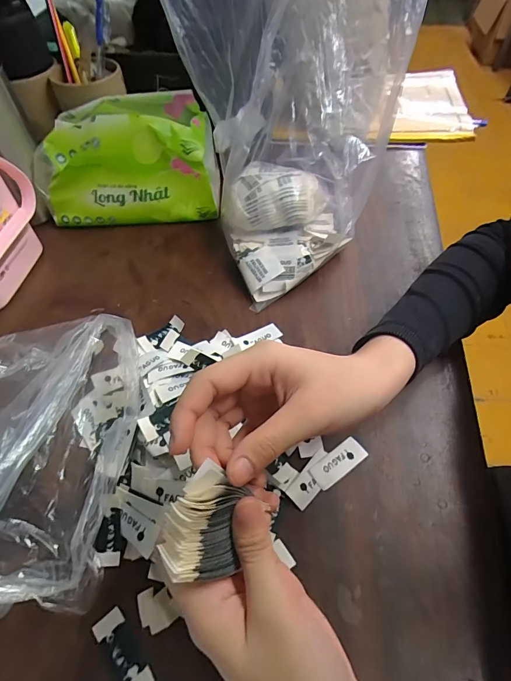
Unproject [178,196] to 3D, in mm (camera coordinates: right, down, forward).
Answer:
(-89, -167, 434)

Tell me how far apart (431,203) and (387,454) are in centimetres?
33.0

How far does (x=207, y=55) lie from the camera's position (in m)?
0.369

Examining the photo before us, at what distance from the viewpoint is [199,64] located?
377 mm

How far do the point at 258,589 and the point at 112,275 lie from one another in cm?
33.8

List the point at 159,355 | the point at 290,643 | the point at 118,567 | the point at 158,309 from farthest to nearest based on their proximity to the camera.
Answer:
the point at 158,309 > the point at 159,355 > the point at 118,567 > the point at 290,643

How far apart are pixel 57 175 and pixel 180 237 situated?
145 mm

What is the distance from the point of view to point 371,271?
1.321 feet

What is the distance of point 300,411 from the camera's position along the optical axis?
0.659 ft

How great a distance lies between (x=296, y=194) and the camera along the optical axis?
37.2 cm

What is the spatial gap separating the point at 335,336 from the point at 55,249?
336 millimetres

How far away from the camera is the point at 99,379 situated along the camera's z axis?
0.334 meters

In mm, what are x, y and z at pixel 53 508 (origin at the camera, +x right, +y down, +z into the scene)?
(-148, 123, 274)

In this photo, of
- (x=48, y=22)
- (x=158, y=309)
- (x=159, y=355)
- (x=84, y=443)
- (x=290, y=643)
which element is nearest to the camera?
(x=290, y=643)

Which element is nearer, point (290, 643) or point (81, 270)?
point (290, 643)

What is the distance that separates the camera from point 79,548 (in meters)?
0.242

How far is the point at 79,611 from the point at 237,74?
1.560 ft

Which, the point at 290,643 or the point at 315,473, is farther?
the point at 315,473

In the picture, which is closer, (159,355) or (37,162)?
(159,355)

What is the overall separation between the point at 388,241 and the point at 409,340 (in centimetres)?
21.2

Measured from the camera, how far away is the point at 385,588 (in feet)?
0.813

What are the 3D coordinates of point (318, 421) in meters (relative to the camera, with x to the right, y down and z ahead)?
(0.034, 0.044, 0.203)

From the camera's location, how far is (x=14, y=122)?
0.403m
